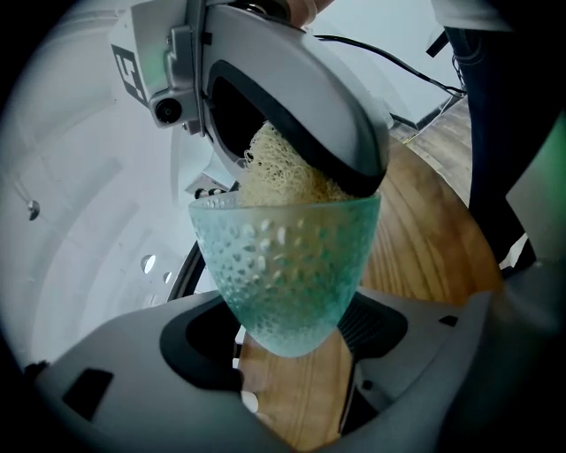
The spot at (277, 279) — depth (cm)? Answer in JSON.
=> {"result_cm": 5.9}
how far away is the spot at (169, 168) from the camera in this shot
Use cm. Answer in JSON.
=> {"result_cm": 174.4}
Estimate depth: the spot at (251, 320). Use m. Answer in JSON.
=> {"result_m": 0.079}
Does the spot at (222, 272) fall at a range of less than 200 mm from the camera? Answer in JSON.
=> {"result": true}
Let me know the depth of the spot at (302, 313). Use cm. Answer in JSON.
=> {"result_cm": 6.9}
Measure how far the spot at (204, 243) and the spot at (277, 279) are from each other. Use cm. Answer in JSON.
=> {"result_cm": 4.4}
